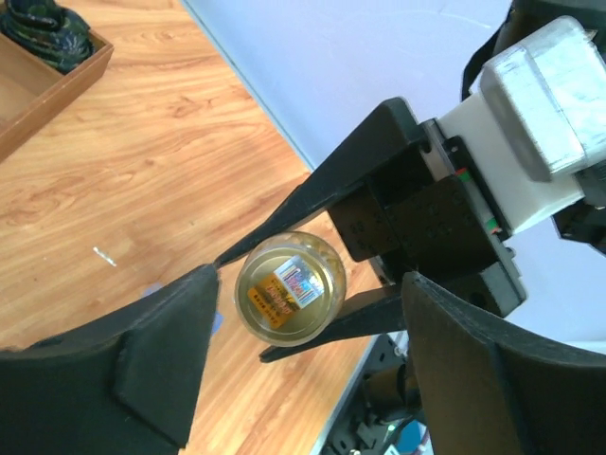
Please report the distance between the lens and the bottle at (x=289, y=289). 0.141 m
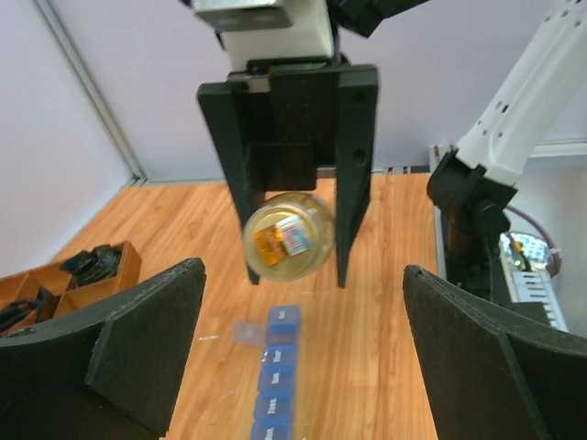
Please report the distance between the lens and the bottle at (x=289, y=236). 0.176 m
